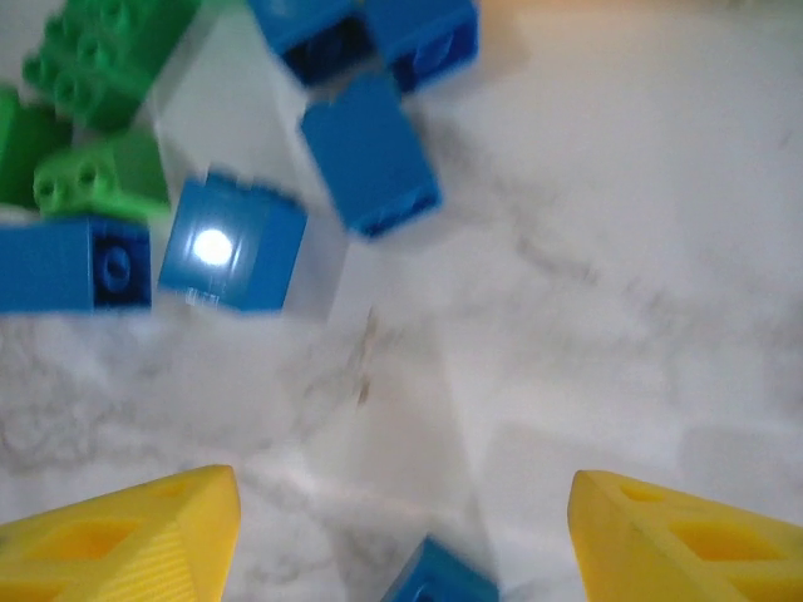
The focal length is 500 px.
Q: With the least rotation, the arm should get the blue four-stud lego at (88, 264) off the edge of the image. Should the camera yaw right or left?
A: right
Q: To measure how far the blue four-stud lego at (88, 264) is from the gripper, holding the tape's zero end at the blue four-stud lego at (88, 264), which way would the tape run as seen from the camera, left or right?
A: right
